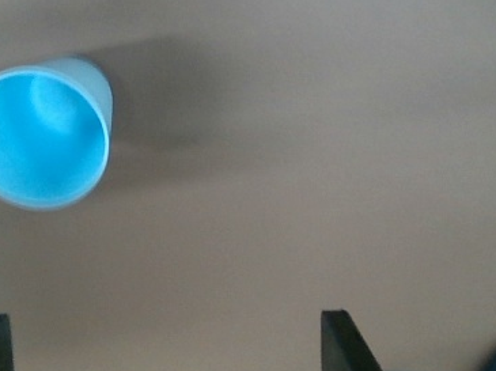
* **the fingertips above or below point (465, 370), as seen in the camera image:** Above.
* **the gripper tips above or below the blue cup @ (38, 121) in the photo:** Below.
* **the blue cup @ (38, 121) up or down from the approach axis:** Up.
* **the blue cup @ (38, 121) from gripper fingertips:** 21.8 centimeters.
